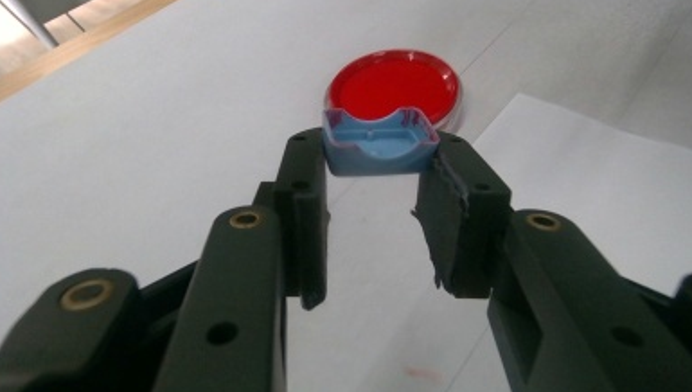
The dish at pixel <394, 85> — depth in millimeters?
233 millimeters.

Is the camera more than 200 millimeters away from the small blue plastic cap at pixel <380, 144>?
Nope.

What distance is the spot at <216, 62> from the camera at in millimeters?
304 millimeters.

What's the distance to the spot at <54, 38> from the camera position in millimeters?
1464 millimeters.

